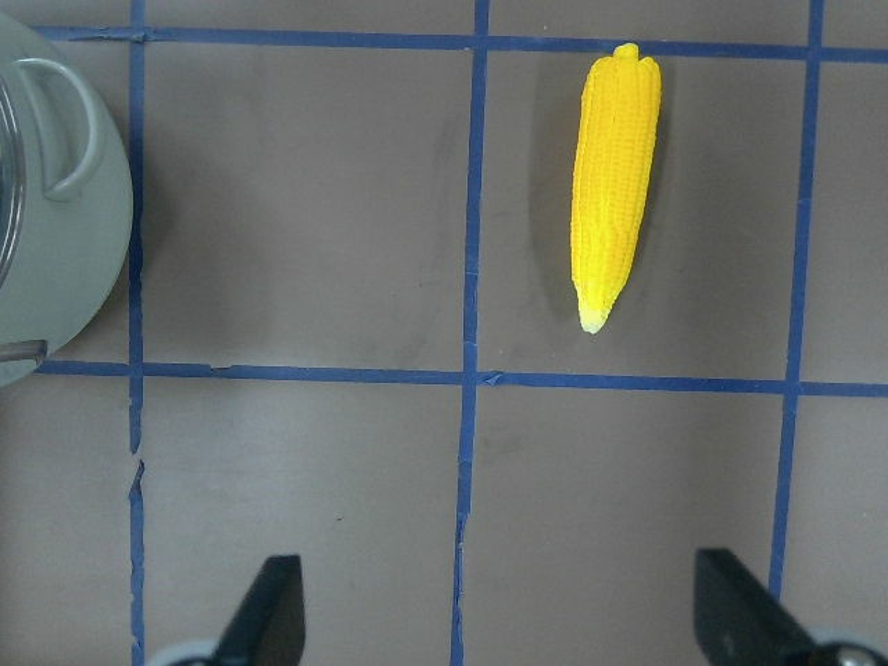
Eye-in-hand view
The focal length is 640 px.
### Give the fingertip-relative position of the pot at [65, 186], gripper frame. (in m) Round it. Format: JSON Positive means right and down and forward.
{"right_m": -0.21, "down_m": -0.12, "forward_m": 0.19}

### For pointing straight at the lid at [10, 138], is the needed shift up or down in the camera frame? Format: JSON
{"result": "up"}

### which direction should the robot hand go, and how much, to face the corn at [620, 93] straight on
(in m) Round it. Format: JSON Use signs: + is right and down.
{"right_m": 0.10, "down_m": -0.18}

### Find the left/right offset of the lid at [10, 138] relative to the tips of the gripper. (in m) Round it. Format: JSON Use signs: + is right.
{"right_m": -0.23}

### Quick check: fingertips to the corn at [620, 93], along the approach axis, how far? (in m) Round it. Format: JSON
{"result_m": 0.27}

### remaining TCP advance to the lid at [10, 138]? (in m) Round it. Format: JSON
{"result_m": 0.17}

